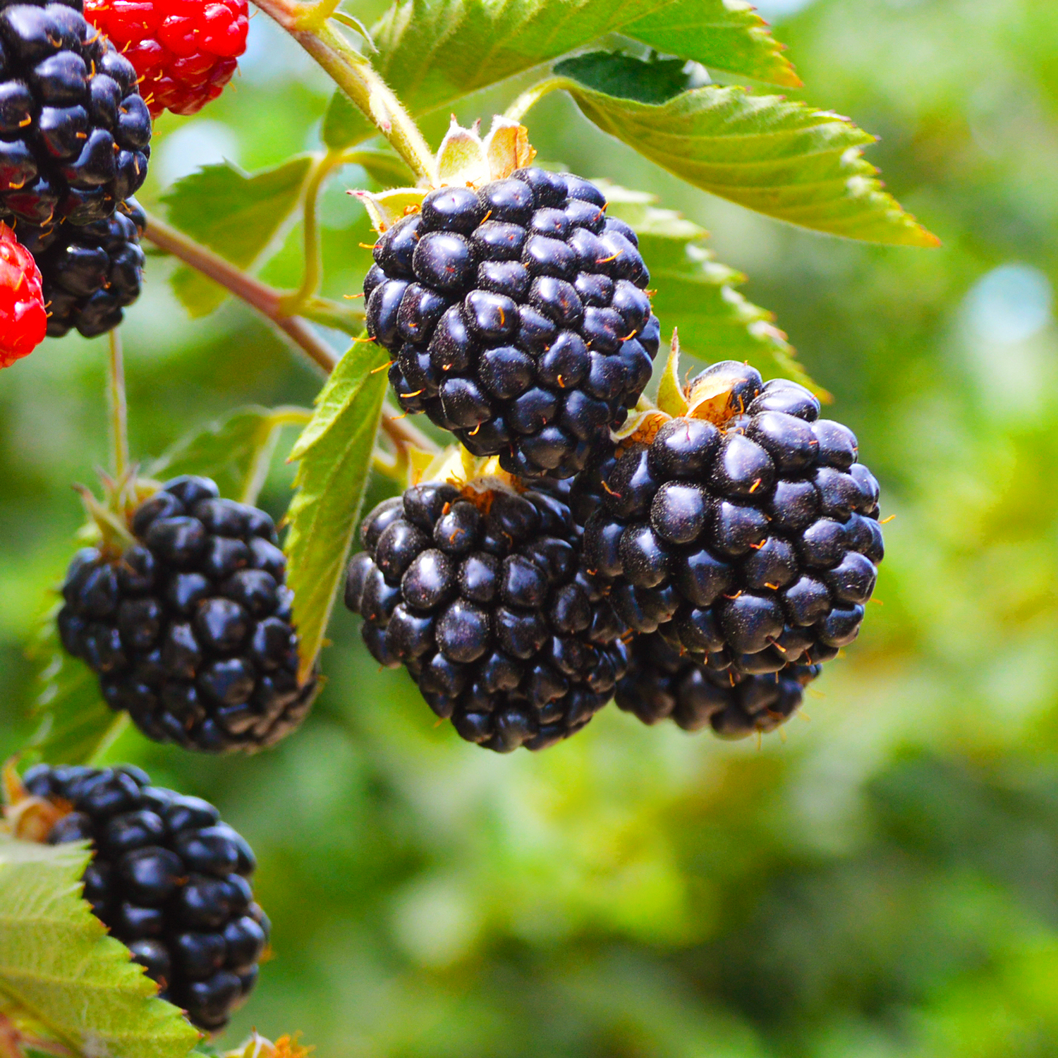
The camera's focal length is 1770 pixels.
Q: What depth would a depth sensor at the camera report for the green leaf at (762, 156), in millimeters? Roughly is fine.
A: 149 mm
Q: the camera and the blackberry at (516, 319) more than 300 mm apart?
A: No
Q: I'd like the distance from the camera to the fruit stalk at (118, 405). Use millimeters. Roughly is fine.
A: 181 mm
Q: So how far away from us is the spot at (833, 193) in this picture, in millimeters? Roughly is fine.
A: 155 mm
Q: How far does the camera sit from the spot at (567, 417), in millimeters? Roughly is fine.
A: 129 mm
